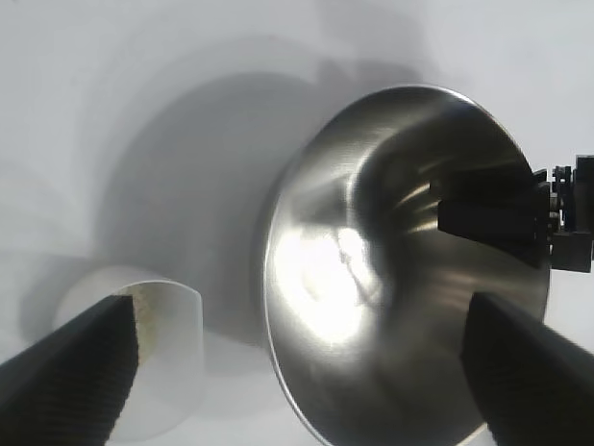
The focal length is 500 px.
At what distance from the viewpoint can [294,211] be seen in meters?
0.331

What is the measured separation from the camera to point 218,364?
0.339 meters

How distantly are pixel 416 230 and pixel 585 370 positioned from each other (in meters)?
0.272

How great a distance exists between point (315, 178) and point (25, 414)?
26.7cm

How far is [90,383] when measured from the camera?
0.095m

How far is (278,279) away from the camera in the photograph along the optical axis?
329 millimetres

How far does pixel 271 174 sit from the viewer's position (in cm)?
35.0

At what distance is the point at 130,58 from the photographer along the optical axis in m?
0.297

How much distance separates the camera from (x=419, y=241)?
0.354 m

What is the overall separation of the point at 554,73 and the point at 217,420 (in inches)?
17.43

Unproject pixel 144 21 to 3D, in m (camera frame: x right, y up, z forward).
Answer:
(-0.092, 0.121, 0.300)

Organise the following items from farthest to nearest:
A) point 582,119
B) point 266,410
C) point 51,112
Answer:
point 582,119
point 266,410
point 51,112

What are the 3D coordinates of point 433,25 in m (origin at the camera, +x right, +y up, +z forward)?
(0.112, 0.163, 0.407)

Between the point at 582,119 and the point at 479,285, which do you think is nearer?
the point at 479,285

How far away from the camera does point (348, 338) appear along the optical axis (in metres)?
0.344

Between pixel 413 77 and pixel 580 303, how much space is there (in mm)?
301

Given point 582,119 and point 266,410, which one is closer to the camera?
point 266,410

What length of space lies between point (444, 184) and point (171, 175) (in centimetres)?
17.9

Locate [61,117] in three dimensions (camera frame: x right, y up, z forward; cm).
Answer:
(-13.1, 5.9, 28.0)

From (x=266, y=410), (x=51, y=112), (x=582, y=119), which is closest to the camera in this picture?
(x=51, y=112)

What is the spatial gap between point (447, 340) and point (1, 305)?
10.53 inches

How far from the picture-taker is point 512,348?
0.095 m
